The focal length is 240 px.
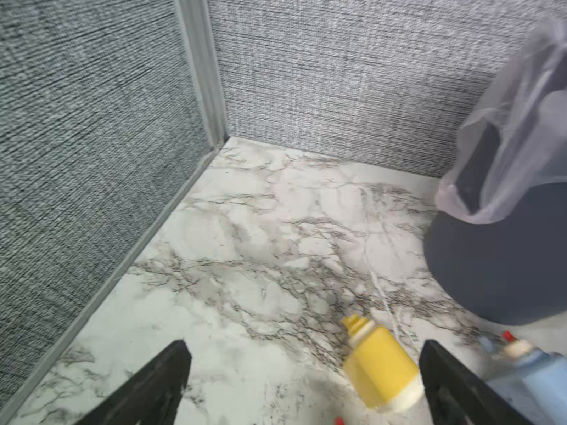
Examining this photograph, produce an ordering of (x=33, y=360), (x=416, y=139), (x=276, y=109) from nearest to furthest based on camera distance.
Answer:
(x=33, y=360) → (x=416, y=139) → (x=276, y=109)

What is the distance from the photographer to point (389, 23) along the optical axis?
386mm

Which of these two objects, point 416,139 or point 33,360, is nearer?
point 33,360

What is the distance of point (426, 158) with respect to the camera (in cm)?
50.4

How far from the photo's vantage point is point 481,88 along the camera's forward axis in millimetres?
398

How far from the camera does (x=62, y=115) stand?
0.314m

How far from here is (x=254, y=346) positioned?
29.1cm

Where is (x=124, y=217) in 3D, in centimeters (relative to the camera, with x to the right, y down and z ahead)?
(-26.5, 0.9, 41.8)

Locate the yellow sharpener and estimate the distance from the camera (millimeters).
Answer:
(381, 368), 209 millimeters

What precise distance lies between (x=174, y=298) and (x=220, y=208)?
0.157 m

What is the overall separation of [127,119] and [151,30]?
139 mm

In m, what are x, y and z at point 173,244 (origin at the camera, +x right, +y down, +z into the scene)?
(-0.168, 0.048, 0.380)

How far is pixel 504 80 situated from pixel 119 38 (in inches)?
18.84

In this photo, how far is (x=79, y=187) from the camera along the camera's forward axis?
34.9 cm

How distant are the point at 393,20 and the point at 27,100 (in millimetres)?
502

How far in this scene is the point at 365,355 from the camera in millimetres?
217

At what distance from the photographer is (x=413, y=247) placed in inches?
15.00

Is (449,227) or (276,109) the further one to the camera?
(276,109)
